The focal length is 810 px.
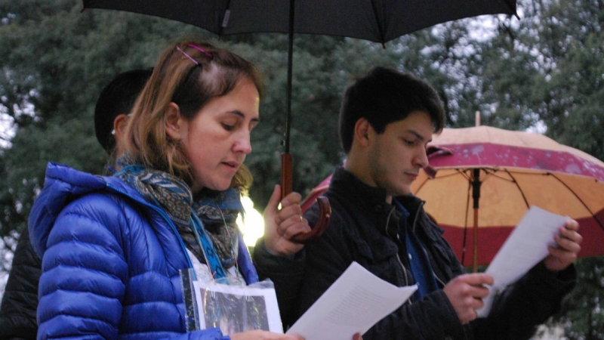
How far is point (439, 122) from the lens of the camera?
9.77ft

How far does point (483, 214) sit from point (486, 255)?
0.24 meters

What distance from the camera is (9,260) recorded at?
1003 cm

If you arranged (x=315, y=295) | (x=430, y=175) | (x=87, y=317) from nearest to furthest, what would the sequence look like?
(x=87, y=317)
(x=315, y=295)
(x=430, y=175)

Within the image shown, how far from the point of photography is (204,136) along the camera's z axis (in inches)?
77.5

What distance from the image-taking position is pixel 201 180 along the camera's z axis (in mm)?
1981

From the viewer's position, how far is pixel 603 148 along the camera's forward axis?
8.04 m

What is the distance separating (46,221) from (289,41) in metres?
1.10

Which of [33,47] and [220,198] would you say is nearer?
[220,198]

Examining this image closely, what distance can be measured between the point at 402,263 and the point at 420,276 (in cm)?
10

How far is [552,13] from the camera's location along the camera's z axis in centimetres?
889

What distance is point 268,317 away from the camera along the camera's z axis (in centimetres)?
191

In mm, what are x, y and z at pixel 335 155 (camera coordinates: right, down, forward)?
(368, -161, 8875)

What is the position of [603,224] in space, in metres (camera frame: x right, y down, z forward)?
(1.42, 0.26, 3.83)

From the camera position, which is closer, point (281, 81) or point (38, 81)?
point (281, 81)

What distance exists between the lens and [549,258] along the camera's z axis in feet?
9.45

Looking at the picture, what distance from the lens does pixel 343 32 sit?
309 cm

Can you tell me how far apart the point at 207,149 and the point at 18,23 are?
933cm

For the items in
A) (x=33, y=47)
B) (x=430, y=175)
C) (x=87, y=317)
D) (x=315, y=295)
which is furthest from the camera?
(x=33, y=47)

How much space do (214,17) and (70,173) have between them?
1328 millimetres

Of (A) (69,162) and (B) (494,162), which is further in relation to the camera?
(A) (69,162)

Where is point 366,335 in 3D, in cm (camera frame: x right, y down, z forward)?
(20, 51, 250)

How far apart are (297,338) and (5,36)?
8.84 metres
